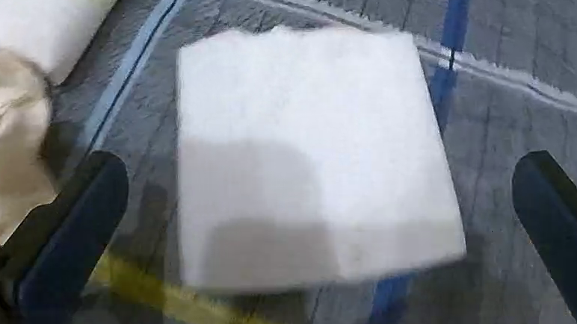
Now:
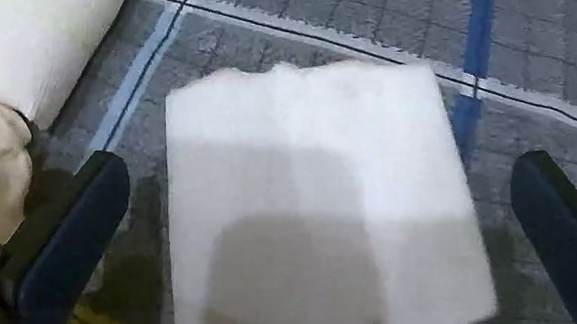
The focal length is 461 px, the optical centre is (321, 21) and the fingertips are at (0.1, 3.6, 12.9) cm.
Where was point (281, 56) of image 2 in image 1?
[278, 23]
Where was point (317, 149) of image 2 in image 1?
[308, 104]
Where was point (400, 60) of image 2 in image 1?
[385, 32]
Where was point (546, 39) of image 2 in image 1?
[520, 23]
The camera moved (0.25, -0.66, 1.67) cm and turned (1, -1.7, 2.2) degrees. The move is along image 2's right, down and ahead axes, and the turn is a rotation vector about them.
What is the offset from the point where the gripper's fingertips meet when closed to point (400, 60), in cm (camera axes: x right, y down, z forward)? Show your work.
Match in image 1: (385, 32)
Lens distortion: small
With the camera's turn undone = (385, 32) rotated by (-1, 1.7, -2.2) degrees = (400, 37)
Disparity in y = 37 − 60 = -23 px
Pixels from centre = 37 − 21 = 16 px
Depth = (focal length × move down − pixels from centre × move ahead) ÷ disparity = (461 × (-0.66) − 16 × 1.67) ÷ (-23) = (-304.26 − 26.72) ÷ (-23) = -330.98 ÷ (-23) = 14.4 cm
Right of the camera = (x − centre x) × depth ÷ focal length = (400 − 321) × 14.4 ÷ 461 = 2.5 cm
Down from the camera = (y − centre y) × depth ÷ focal length = (60 − 21) × 14.4 ÷ 461 = 1.2 cm
From the fingertips = (right, down, depth) − fingertips = (2.5, 1.2, 14.4) − (0.1, 3.6, 12.9) = (2.4, -2.4, 1.5) cm
Between the fingers? no
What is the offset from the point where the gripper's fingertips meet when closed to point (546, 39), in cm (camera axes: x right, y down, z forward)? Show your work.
Match in image 1: (520, 23)
Lens distortion: too large to triangulate
Depth by eye ≈ 15.9 cm
Right of the camera ≈ 8.5 cm
Down from the camera ≈ 0.7 cm
From the fingertips = (right, down, depth) − fingertips = (8.5, 0.7, 15.9) − (0.1, 3.6, 12.9) = (8.4, -2.9, 3.0) cm
Between the fingers? no
